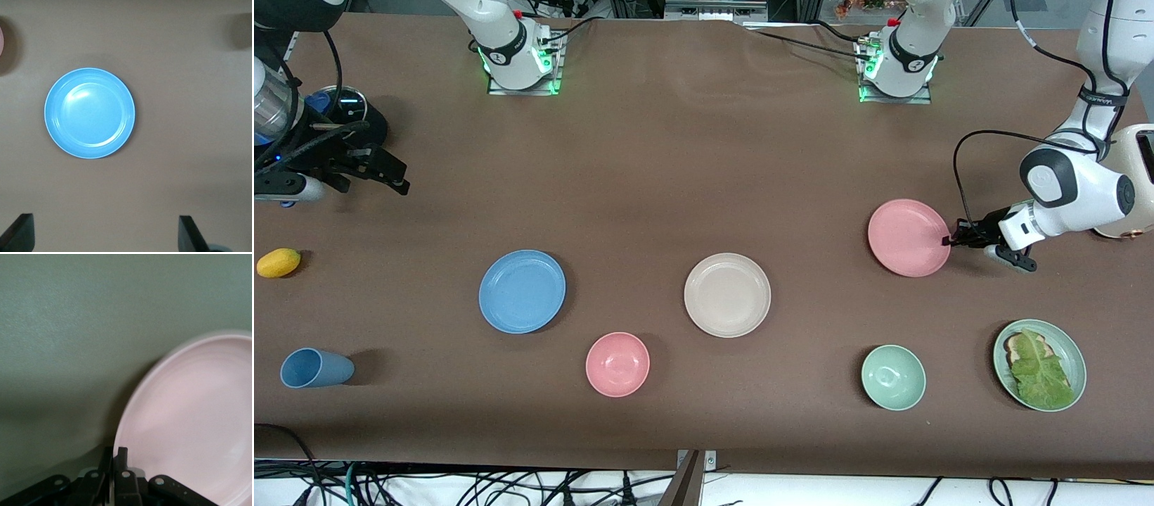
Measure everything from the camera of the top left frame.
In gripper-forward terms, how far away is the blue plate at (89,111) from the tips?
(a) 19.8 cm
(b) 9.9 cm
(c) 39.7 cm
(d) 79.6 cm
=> (c)
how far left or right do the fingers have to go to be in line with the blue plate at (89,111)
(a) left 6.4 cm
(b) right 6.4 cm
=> (a)
